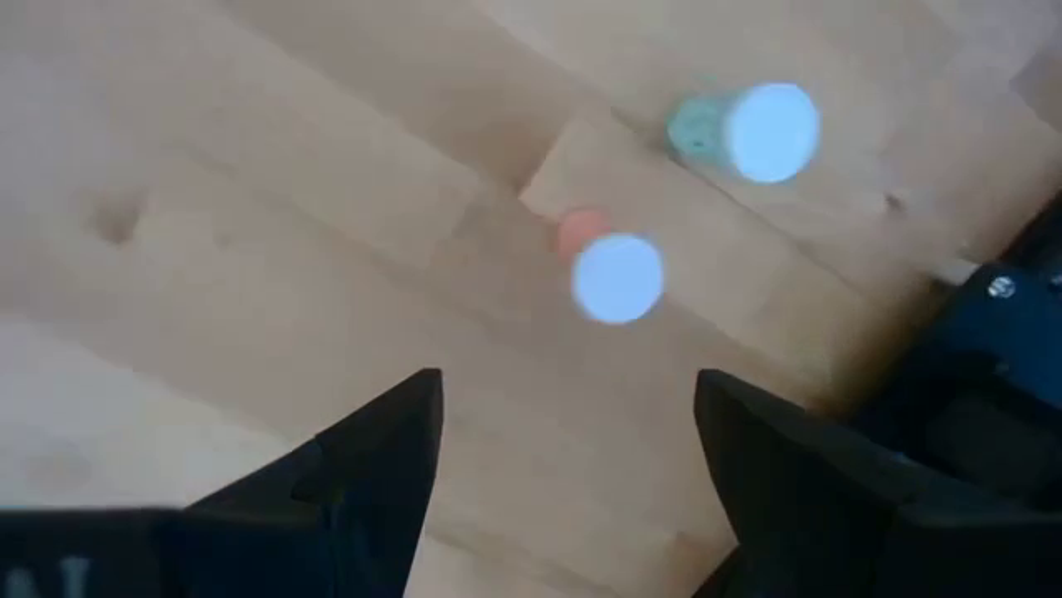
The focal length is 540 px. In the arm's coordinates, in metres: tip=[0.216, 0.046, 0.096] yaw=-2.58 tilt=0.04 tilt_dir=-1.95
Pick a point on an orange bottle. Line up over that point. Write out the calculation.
Orange bottle: at (611, 269)
Going straight down, the gripper lands at: (549, 247)
Offset right in the picture ≈ 0.014 m
Offset up in the picture ≈ 0.009 m (measured in the arm's xy plane; from this camera angle, the point appears below the landing spot)
Picture right, in the arm's axes = (cos(yaw), sin(yaw)) = (cos(-2.58), sin(-2.58)) = (-0.846, -0.533)
Picture up, in the arm's axes = (-sin(yaw), cos(yaw)) = (0.533, -0.846)
Move = offset right × picture right + offset up × picture up = 0.014 × (-0.846, -0.533) + 0.009 × (0.533, -0.846) = (-0.007, -0.015) m
Goal = tip + move = (0.216, 0.046) + (-0.007, -0.015) = (0.209, 0.031) m
Distance to move = √((-0.007)² + (-0.015)²) = 0.017 m
Already lined up (within 0.02 m)? 0.017 < 0.02, so yes
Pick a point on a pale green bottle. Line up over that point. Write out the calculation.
Pale green bottle: at (752, 130)
Going straight down, the gripper lands at: (549, 247)
Offset right in the picture ≈ 0.049 m
Offset up in the picture ≈ 0.047 m
Picture right, in the arm's axes = (cos(yaw), sin(yaw)) = (cos(-2.58), sin(-2.58)) = (-0.846, -0.533)
Picture up, in the arm's axes = (-sin(yaw), cos(yaw)) = (0.533, -0.846)
Move = offset right × picture right + offset up × picture up = 0.049 × (-0.846, -0.533) + 0.047 × (0.533, -0.846) = (-0.016, -0.066) m
Goal = tip + move = (0.216, 0.046) + (-0.016, -0.066) = (0.200, -0.020) m
Distance to move = √((-0.016)² + (-0.066)²) = 0.068 m
Already lined up (within 0.02 m)? 0.068 ≥ 0.02, so no
